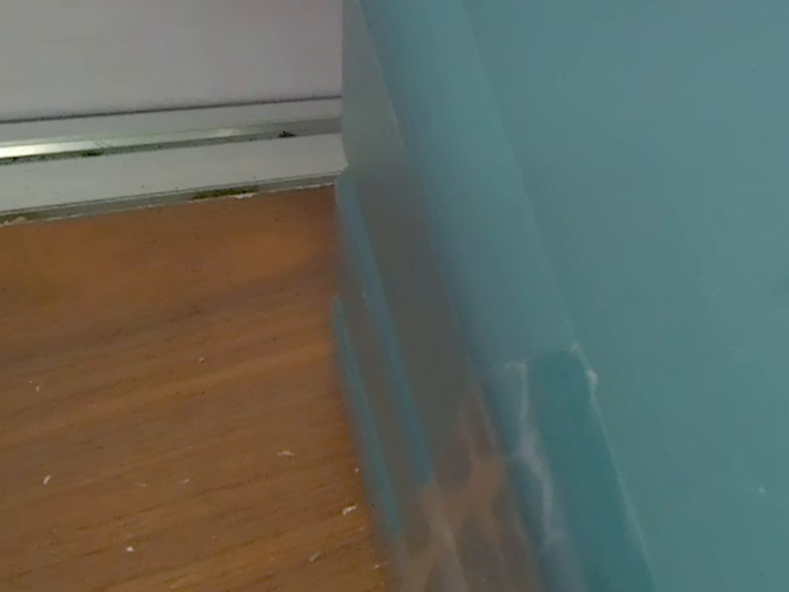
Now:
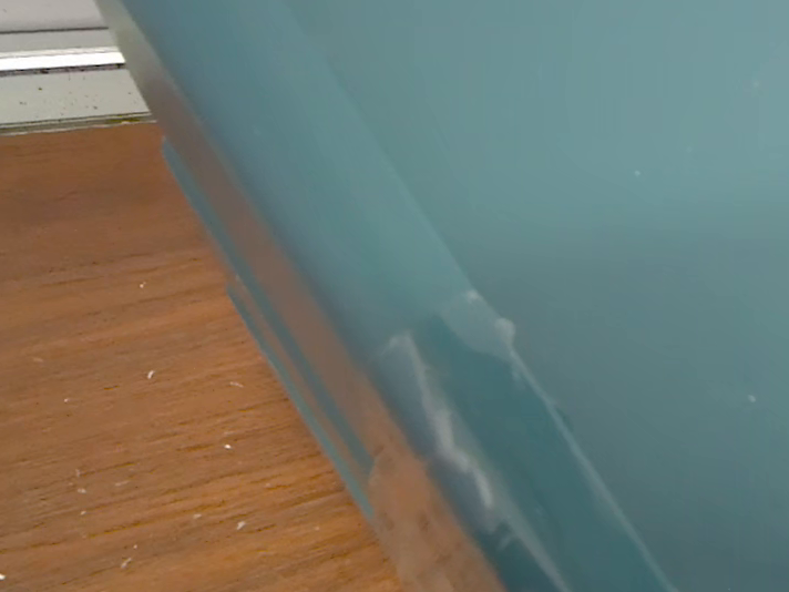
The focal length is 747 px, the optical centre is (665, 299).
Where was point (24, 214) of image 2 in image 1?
out of view
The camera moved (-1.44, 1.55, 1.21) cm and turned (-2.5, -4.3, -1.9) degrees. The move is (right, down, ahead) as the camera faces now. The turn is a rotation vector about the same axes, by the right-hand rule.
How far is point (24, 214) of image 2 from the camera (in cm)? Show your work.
In image 1: out of view, so can't triangulate
Depth ~ 28.1 cm
